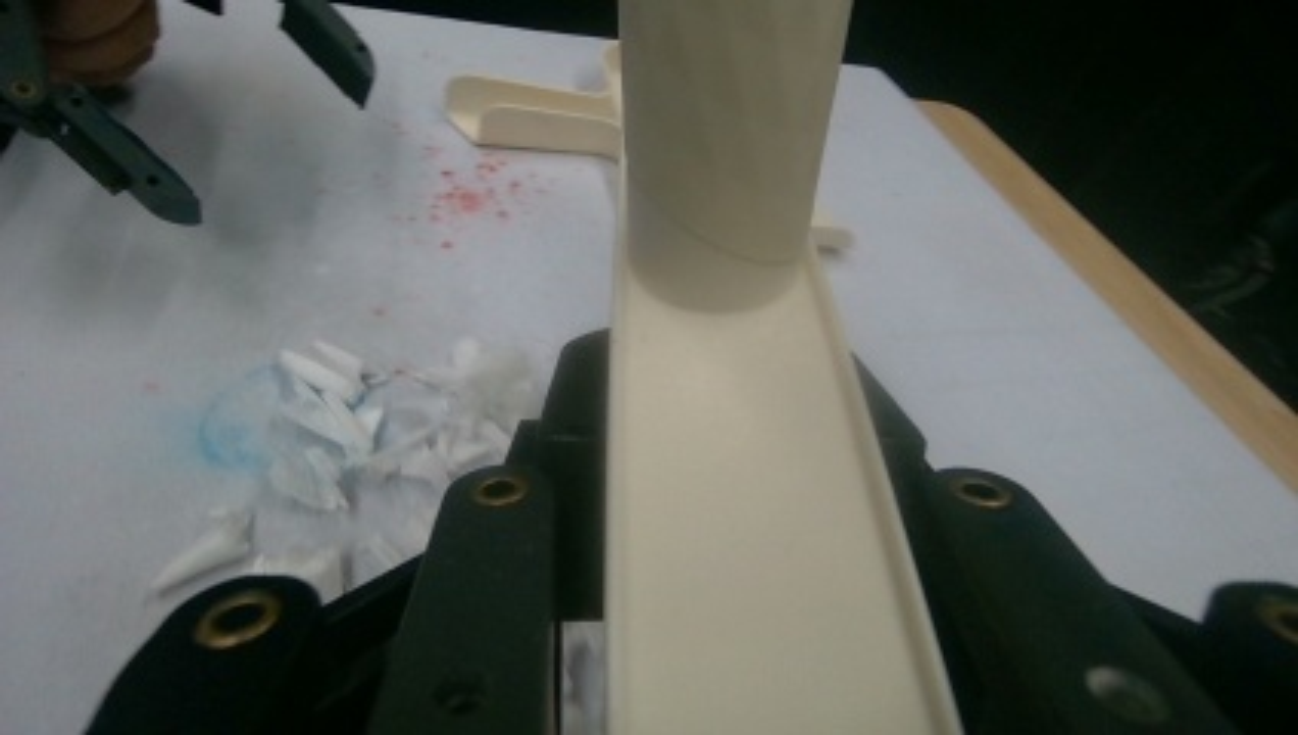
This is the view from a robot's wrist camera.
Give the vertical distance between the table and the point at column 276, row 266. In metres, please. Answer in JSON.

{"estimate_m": 0.000}

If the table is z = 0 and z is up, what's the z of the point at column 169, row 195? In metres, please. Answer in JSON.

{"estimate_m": 0.041}

